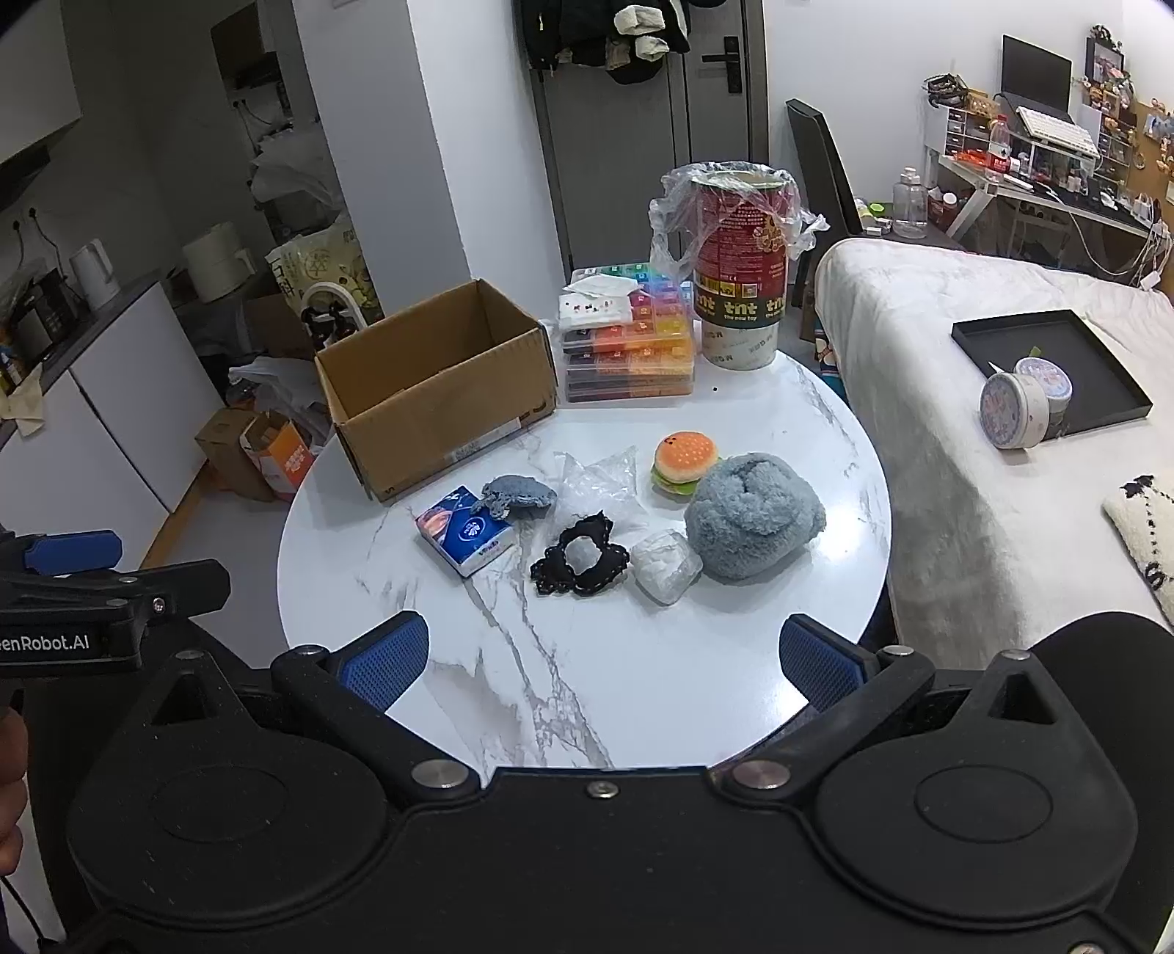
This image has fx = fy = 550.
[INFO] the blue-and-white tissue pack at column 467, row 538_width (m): 0.050
